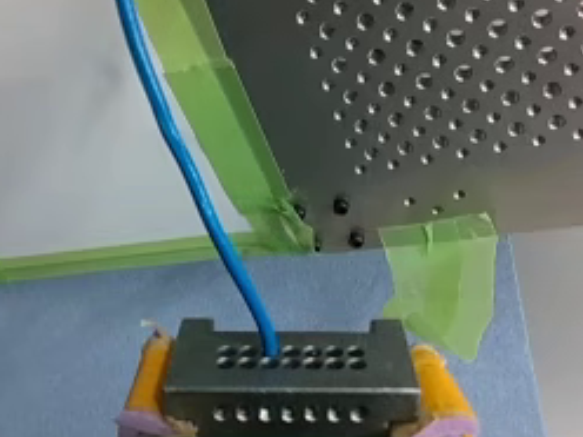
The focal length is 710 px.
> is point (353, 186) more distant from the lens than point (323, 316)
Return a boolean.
False
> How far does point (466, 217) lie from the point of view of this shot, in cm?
43.6
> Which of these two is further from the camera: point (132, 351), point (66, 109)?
point (132, 351)
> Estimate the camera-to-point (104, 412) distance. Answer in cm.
68.9
